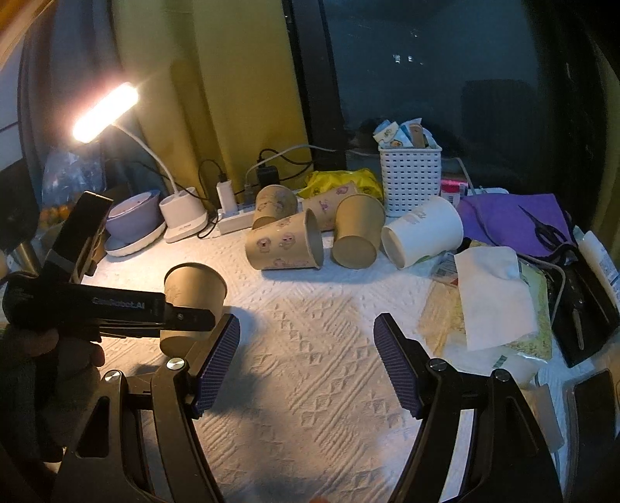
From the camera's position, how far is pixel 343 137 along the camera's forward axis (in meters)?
0.441

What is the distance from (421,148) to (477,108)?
0.928 ft

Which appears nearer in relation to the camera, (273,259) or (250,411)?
(250,411)

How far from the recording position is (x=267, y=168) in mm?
405

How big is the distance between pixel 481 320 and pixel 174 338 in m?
0.227

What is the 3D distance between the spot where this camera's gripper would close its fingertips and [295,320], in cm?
10.3

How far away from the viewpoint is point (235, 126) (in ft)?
1.260

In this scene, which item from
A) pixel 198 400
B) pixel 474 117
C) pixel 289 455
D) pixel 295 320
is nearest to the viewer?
pixel 198 400

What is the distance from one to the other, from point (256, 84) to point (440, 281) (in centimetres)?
41.9

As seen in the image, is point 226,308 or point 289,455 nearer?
point 289,455

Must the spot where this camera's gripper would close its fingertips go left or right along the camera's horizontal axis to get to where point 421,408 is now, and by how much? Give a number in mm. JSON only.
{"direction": "right", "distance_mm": 36}

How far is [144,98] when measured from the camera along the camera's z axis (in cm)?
31.5

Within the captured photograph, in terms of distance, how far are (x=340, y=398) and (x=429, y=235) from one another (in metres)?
0.183

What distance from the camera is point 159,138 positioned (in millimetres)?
374

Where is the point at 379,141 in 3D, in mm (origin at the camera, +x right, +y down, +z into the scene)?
(116, -179, 339)

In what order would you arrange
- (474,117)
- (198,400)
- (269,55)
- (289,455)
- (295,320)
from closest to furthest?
1. (198,400)
2. (289,455)
3. (295,320)
4. (269,55)
5. (474,117)

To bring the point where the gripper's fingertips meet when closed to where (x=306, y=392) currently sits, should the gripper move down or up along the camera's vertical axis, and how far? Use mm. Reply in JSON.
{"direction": "down", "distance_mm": 70}

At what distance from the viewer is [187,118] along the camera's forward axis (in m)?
0.371

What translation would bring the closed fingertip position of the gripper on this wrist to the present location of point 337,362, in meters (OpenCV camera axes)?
(0.024, 0.053, 0.050)

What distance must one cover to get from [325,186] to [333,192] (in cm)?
5.8

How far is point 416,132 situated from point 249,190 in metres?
0.317

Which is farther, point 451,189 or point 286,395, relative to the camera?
point 451,189

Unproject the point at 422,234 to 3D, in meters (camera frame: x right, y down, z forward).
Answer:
(0.122, -0.020, 0.231)

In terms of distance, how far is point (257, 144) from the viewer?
0.407m

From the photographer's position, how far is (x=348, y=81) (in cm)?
38.2

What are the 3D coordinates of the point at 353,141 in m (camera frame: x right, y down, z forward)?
(0.095, -0.230, 0.446)

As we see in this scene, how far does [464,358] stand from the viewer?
0.135m
